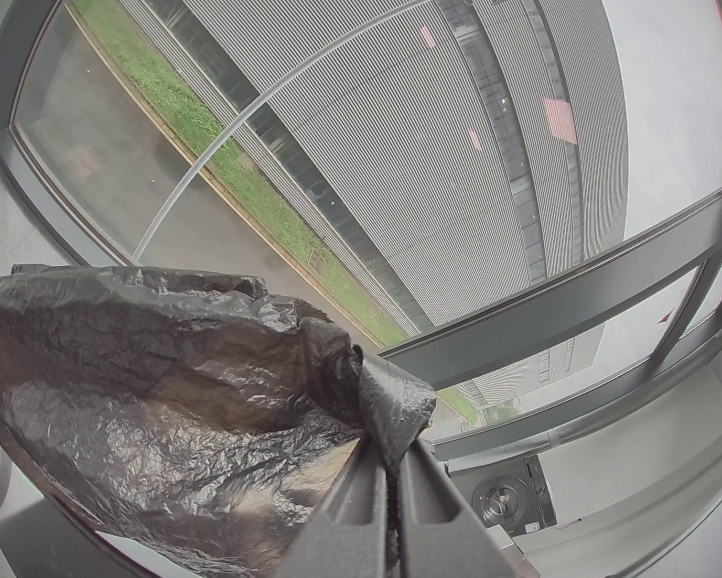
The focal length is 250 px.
For this image, determine the depth of pixel column 184, row 246. Give it in feet. Roughly is fine. Format: JSON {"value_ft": 2}
When you look at this photo, can you tell me which of the two, pixel column 547, row 487 or pixel column 596, row 276, is positioned farther away from the camera that took it? Format: JSON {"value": "pixel column 547, row 487"}
From where this photo was taken, how far away is pixel column 543, row 463? Give it in feet. Roughly is fine. Format: JSON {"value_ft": 5}
For this image, determine the depth of pixel column 577, row 442. Give it in feet. Roughly is fine. Format: JSON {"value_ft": 5}
